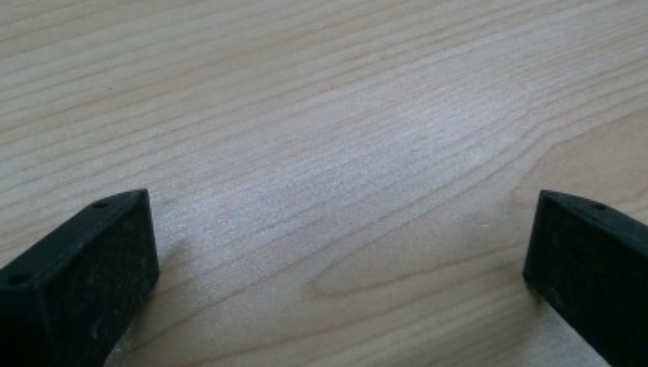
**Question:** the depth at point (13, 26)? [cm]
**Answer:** 13.1 cm.

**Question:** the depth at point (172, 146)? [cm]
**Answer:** 11.4 cm.

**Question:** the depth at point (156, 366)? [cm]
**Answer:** 8.8 cm.

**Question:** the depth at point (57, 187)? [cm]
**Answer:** 10.6 cm.

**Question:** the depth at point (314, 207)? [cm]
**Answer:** 10.8 cm.

